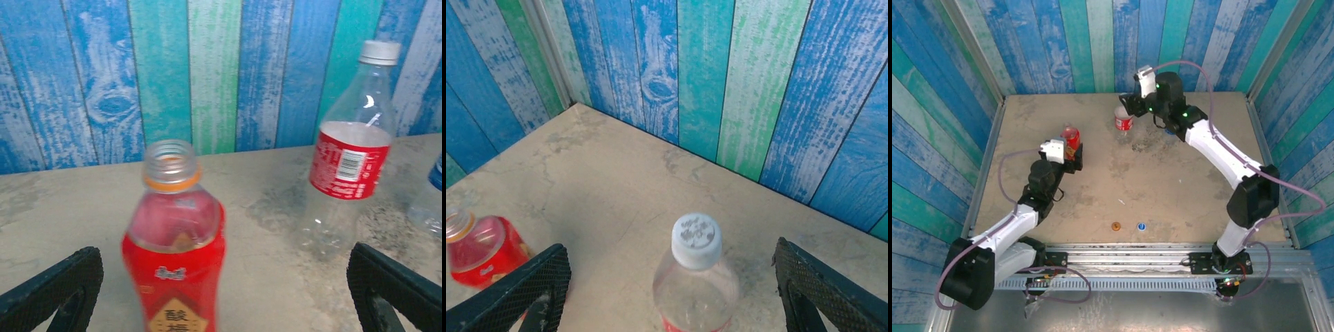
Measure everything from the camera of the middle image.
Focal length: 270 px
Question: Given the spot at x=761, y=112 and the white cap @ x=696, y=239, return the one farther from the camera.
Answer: It's the spot at x=761, y=112.

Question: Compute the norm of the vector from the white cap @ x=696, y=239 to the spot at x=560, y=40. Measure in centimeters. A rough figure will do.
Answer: It's about 65 centimeters.

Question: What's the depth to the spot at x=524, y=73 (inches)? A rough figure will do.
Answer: Its depth is about 26 inches.

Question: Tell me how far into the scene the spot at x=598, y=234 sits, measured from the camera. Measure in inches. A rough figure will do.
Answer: Looks like 18 inches.

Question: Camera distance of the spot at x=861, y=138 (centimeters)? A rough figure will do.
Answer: Depth: 36 centimeters.

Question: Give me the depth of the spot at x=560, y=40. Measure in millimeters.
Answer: Its depth is about 641 millimeters.

